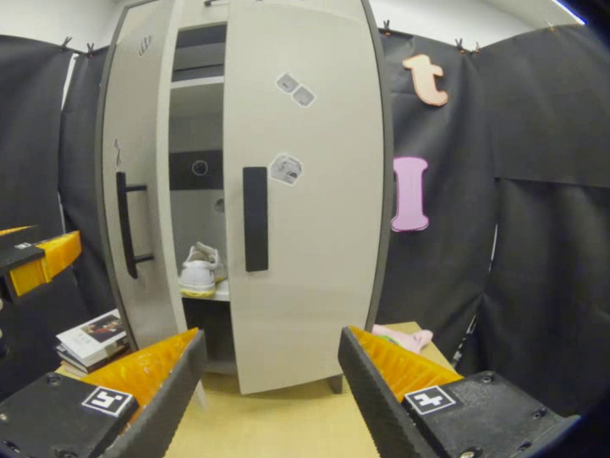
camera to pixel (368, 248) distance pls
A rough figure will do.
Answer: approximately 449 mm
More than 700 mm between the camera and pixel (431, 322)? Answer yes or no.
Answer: yes
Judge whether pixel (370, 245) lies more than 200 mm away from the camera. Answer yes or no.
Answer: yes
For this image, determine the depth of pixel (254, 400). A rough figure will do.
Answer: approximately 532 mm
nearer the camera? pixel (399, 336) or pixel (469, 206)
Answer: pixel (399, 336)
